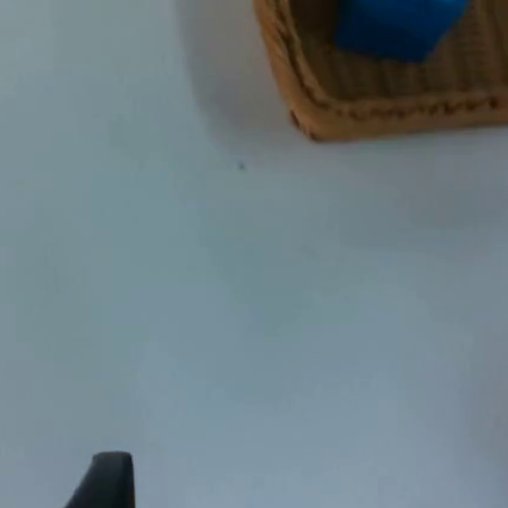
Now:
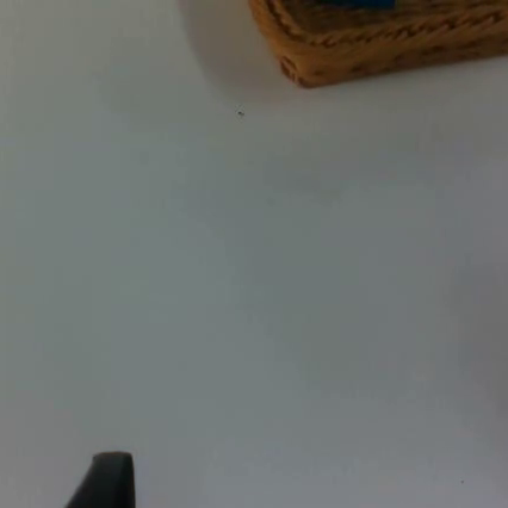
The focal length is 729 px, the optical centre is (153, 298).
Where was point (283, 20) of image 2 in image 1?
[306, 82]
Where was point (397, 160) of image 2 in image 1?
[408, 235]
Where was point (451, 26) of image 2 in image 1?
[492, 106]
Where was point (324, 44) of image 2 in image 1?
[353, 116]
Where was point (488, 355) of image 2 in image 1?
[486, 467]
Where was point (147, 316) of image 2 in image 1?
[122, 398]
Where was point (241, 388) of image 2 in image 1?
[221, 488]
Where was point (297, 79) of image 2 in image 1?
[308, 133]
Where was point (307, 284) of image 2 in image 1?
[301, 372]
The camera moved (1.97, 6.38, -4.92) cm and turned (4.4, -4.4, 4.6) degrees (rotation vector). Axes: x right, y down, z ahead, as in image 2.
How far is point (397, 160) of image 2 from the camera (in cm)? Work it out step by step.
In image 1: (408, 235)
Lens distortion: small
With the camera's turn undone = (408, 235) rotated by (-4.4, 4.4, -4.6) degrees = (467, 267)
Parallax in y = 267 - 160 = 107 px
Pixels from centre = 267 - 298 = -31 px
Depth = (focal length · move down - pixels from centre · move ahead) / parallax = (729 · 6.38 - (-31) · (-4.92)) / 107 = (4651.02 - 152.52) / 107 = 4498.5 / 107 = 42.0 cm
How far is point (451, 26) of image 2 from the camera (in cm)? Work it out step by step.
In image 1: (492, 106)
Lens distortion: small
With the camera's turn undone = (492, 106) rotated by (-4.4, 4.4, -4.6) degrees = (541, 129)
Parallax in y = 129 - 26 = 103 px
Pixels from centre = 129 - 298 = -169 px
Depth = (focal length · move down - pixels from centre · move ahead) / parallax = (729 · 6.38 - (-169) · (-4.92)) / 103 = (4651.02 - 831.48) / 103 = 3819.54 / 103 = 37.1 cm
